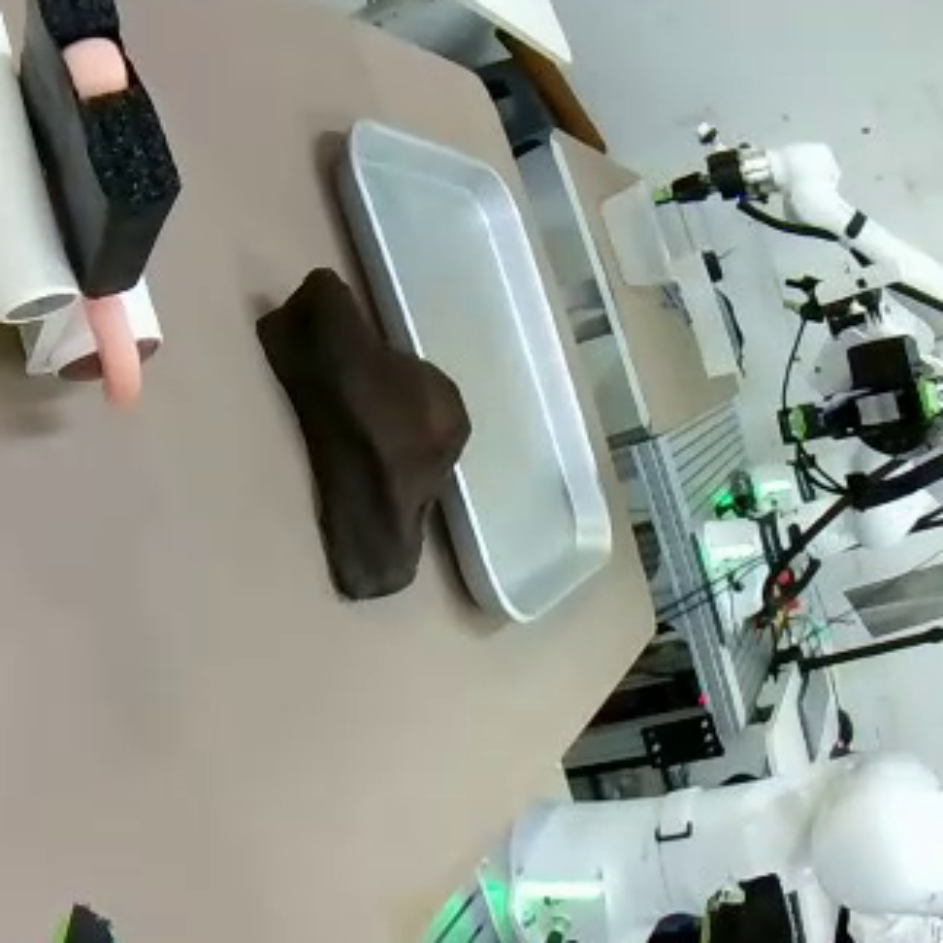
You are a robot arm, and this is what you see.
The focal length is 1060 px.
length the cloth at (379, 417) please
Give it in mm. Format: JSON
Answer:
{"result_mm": 164}
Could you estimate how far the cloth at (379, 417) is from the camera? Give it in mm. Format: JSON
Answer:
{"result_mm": 556}
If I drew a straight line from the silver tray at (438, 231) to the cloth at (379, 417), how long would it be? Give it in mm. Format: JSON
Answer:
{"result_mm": 306}
